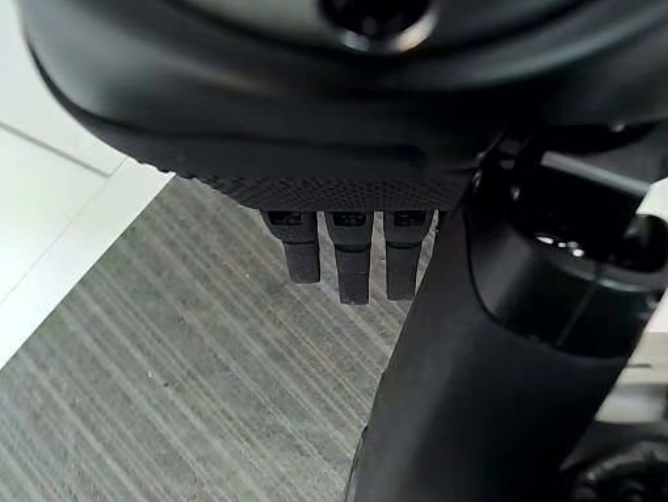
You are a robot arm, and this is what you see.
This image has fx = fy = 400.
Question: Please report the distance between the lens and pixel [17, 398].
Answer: 0.659 m

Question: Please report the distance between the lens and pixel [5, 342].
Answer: 0.654 m

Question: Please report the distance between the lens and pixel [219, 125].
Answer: 0.058 m

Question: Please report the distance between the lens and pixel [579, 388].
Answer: 0.057 m

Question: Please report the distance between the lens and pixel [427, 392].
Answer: 0.068 m

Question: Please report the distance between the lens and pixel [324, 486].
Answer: 0.532 m

